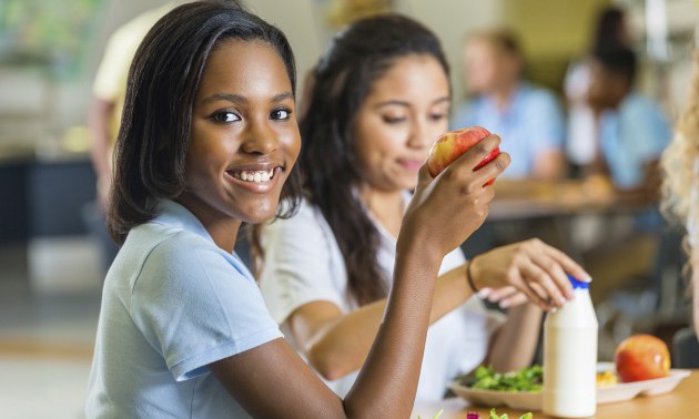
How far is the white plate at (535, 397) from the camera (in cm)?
197.7
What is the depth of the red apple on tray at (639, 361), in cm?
204.7
